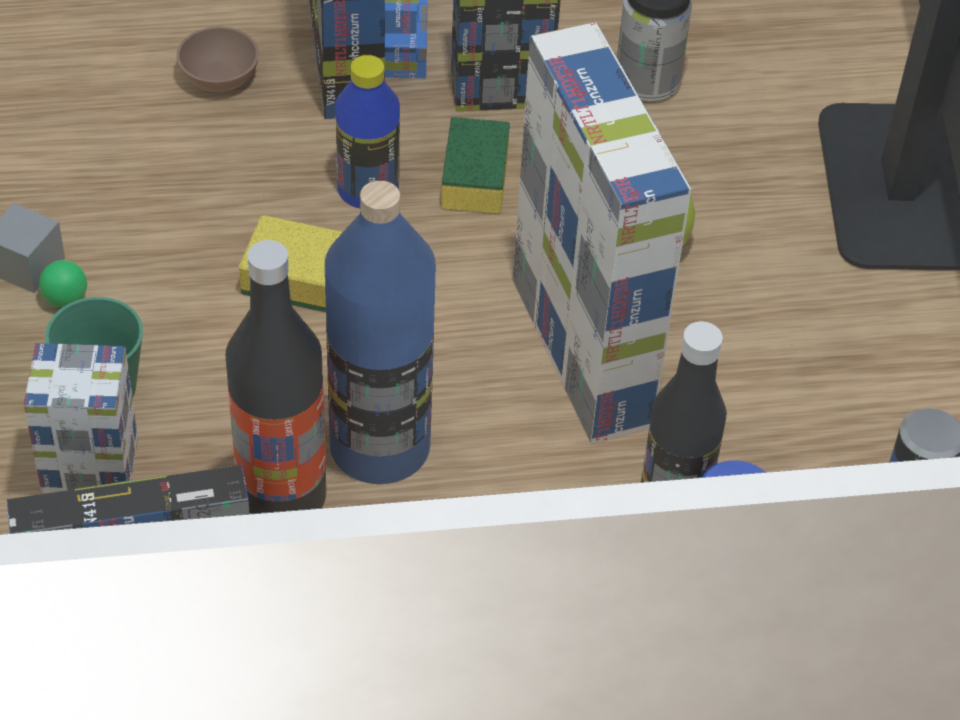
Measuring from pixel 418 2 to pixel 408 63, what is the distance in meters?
0.072

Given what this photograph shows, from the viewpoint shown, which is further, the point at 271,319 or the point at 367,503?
the point at 367,503

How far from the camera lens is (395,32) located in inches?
84.40

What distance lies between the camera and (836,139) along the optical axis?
2114 mm

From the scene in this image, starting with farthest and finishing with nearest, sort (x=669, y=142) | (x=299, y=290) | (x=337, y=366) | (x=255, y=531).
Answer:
(x=669, y=142)
(x=299, y=290)
(x=337, y=366)
(x=255, y=531)

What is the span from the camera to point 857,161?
2095mm

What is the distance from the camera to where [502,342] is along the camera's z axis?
1943mm

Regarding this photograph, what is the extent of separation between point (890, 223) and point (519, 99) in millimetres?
385

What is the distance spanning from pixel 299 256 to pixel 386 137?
139 millimetres

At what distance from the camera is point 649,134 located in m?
1.689

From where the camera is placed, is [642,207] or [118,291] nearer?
[642,207]

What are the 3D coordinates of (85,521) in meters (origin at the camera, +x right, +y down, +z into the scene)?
(-0.311, 0.127, 1.686)

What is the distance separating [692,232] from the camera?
2040 millimetres

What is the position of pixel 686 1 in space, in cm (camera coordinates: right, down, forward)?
(20.0, -34.7, 206.6)

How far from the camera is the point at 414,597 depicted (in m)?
1.186

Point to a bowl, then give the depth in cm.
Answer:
[218, 58], 216.3 cm

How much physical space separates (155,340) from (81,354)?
0.180 meters

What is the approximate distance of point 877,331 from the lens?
1.968 metres
